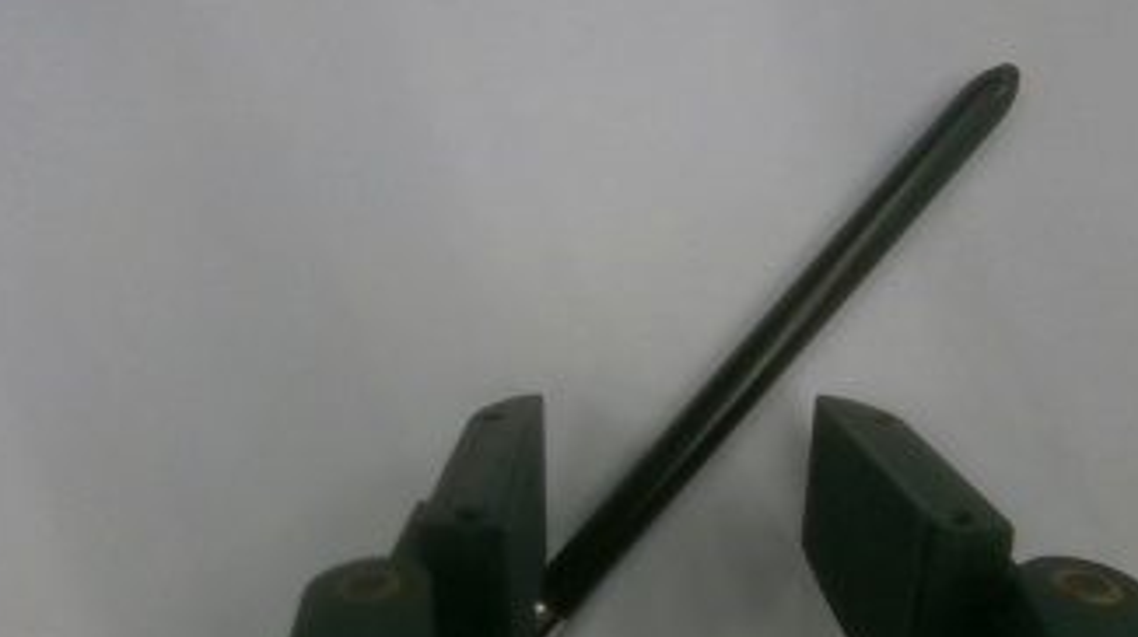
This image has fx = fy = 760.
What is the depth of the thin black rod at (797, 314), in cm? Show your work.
Actual size: about 10.1 cm
Edges: (548, 603), (1011, 69)
Size in the image = sqrt((1011 - 548)^2 + (603 - 69)^2) = 707 px
Depth = focal length * actual size / size in the image = 760 * 10.1 / 707 = 10.9 cm
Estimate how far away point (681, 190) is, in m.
0.113
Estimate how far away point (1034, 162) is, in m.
0.111
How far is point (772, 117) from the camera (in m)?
0.113
